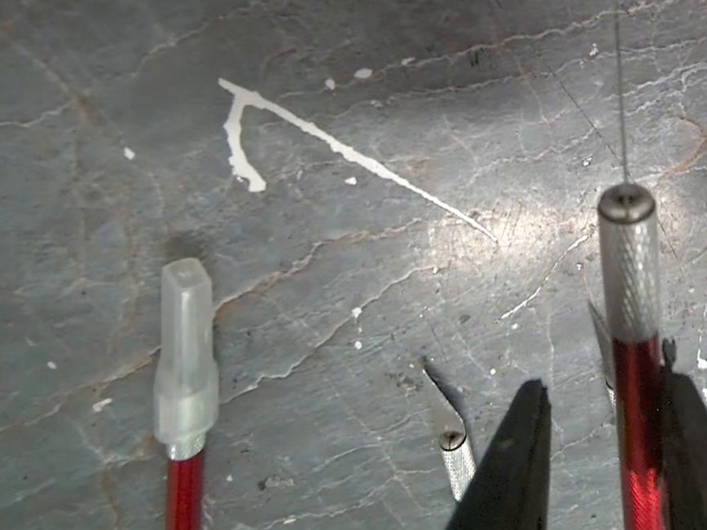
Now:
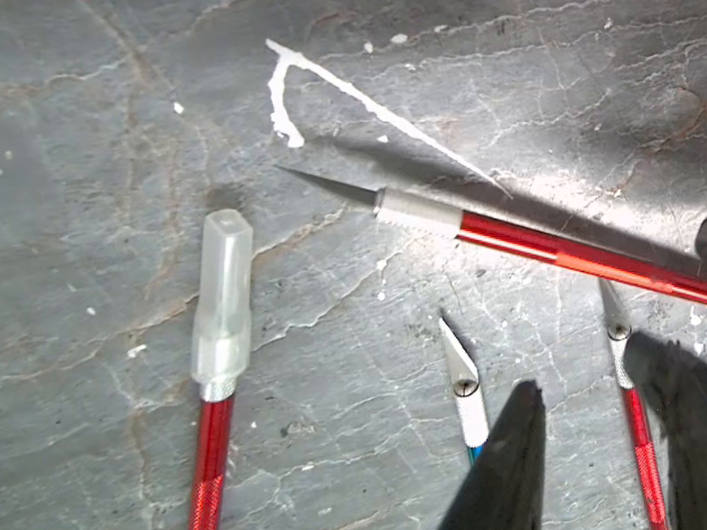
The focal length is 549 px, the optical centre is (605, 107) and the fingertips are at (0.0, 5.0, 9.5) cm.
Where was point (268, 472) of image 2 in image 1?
[248, 526]
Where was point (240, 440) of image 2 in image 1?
[216, 493]
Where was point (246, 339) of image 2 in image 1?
[213, 394]
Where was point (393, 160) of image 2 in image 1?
[363, 203]
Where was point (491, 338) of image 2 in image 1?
[479, 386]
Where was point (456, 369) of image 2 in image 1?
[442, 419]
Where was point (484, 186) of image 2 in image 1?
[463, 228]
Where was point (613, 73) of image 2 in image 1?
[602, 104]
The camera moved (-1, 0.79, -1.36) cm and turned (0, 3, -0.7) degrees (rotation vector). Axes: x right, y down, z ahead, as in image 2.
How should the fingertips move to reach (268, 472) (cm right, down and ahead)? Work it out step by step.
Match in image 1: (248, 526)
Lens distortion: small
Without the rotation = (248, 526) rotated by (0, -3, 0.7) degrees = (200, 537)
Shift in x = 200 - 268 = -68 px
Pixels from centre = 200 - 605 = -405 px
Depth = (focal length * move right - pixels from centre * move ahead) / shift = (549 * (-1) - (-405) * (-1.36)) / (-68) = (-549 - 550.8) / (-68) = -1099.8 / (-68) = 16.2 cm
Right of the camera ~ -10.0 cm
Down from the camera ~ 10.1 cm
Offset = (right, down, depth) - fingertips = (-10.0, 10.1, 16.2) - (0.0, 5.0, 9.5) = (-10.0, 5.1, 6.7) cm
Is that point where the fingertips would close? no
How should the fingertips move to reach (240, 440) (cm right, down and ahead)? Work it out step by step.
Match in image 1: (216, 493)
Lens distortion: small
Without the rotation = (216, 493) rotated by (0, -3, 0.7) degrees = (166, 503)
Shift in x = 166 - 240 = -74 px
Pixels from centre = 166 - 605 = -439 px
Depth = (focal length * move right - pixels from centre * move ahead) / shift = (549 * (-1) - (-439) * (-1.36)) / (-74) = (-549 - 597.04) / (-74) = -1146.04 / (-74) = 15.5 cm
Right of the camera ~ -10.3 cm
Down from the camera ~ 8.8 cm
Offset = (right, down, depth) - fingertips = (-10.3, 8.8, 15.5) - (0.0, 5.0, 9.5) = (-10.3, 3.8, 6.0) cm
Is that point where the fingertips would close? no
